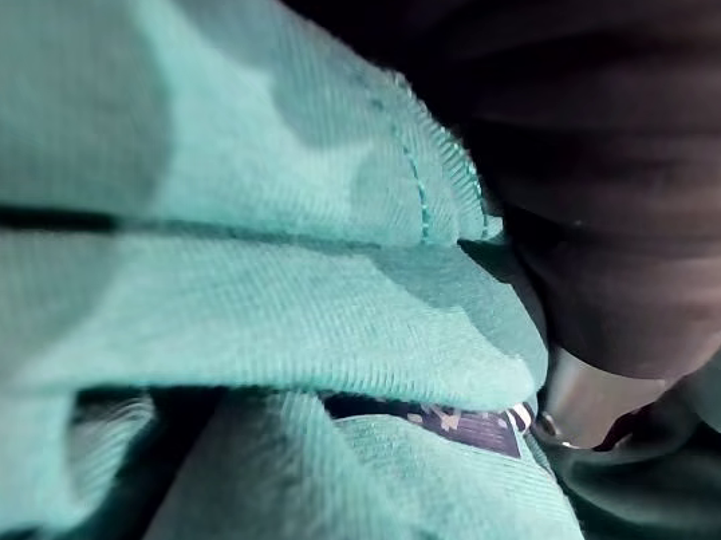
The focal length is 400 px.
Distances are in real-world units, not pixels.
The direct distance between point <414, 224> and point <708, 306> works out to 6.3 centimetres.
The distance from the camera to point <708, 306> is 7.4 centimetres.
Point <528, 83> has a depth from the camera of 6.9 centimetres.
In this image, the depth of point <414, 224> is roughly 6.0 centimetres.
Relative to the camera, point <630, 94> sits at a depth of 6.3 centimetres.
The distance of point <528, 83> from point <684, 122> is about 2.5 centimetres.
